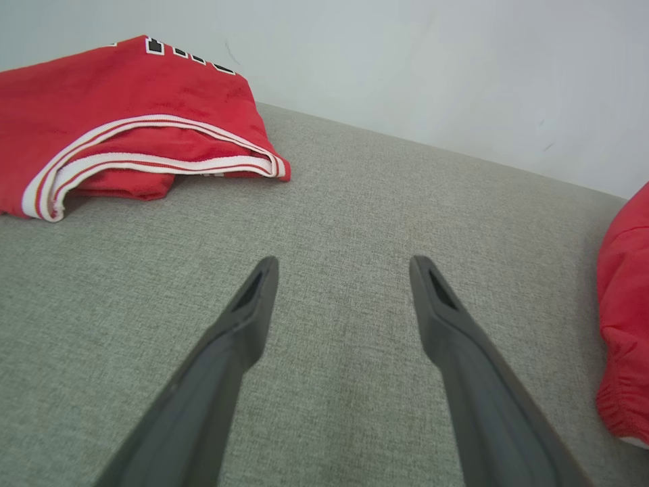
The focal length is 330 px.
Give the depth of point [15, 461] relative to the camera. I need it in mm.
Approx. 119 mm
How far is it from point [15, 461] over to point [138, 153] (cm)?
Approx. 17.6 cm
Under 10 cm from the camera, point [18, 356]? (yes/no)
No
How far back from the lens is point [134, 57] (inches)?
Approx. 9.7 in
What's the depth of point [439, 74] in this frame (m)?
Approx. 0.498 m
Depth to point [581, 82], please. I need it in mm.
Approx. 468 mm
